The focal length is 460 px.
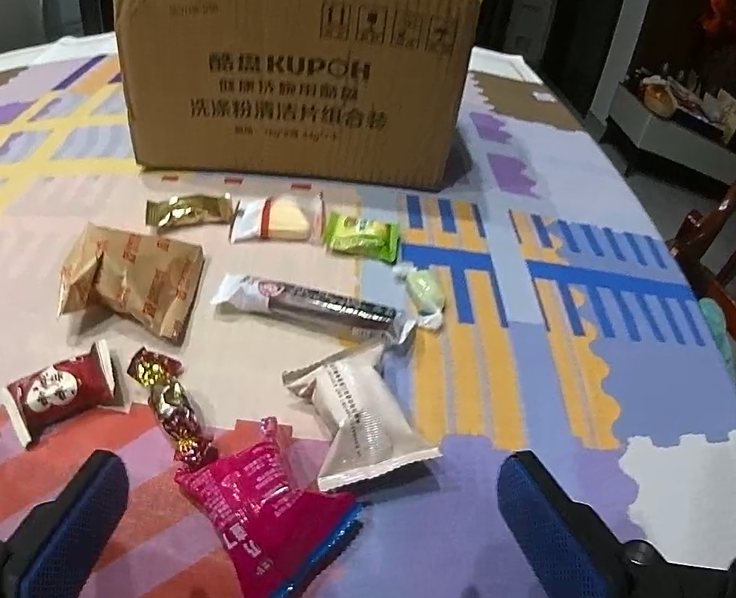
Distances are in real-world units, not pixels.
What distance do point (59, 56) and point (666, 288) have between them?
84.6cm

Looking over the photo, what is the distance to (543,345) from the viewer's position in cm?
25.2

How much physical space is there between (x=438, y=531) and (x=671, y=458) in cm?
14.9

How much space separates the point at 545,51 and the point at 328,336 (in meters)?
3.705

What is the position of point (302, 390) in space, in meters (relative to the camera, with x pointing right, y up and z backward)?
(-0.028, -0.040, -0.198)

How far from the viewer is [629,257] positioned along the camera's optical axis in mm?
325

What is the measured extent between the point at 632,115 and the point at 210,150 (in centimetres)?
234.0

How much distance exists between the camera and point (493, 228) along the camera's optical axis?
31.9cm

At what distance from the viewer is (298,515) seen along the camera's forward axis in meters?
0.146

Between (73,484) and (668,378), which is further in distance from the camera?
(668,378)

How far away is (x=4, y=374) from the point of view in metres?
0.186

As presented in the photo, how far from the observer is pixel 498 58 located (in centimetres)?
64.6

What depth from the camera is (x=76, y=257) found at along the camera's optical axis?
0.211 meters

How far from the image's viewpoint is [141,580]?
14.0cm

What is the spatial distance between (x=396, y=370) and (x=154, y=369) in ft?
0.384

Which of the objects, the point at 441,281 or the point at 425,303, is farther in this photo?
the point at 441,281

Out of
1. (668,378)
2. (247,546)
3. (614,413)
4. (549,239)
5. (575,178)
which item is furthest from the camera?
(575,178)

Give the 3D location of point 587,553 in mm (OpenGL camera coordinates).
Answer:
(42, -46, -69)

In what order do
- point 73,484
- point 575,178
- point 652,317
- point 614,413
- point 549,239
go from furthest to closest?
point 575,178 → point 549,239 → point 652,317 → point 614,413 → point 73,484

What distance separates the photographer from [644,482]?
198 mm

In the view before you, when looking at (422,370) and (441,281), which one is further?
(441,281)

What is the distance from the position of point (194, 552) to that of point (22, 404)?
10.6cm

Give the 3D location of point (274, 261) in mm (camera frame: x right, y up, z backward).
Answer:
(-55, 22, -267)
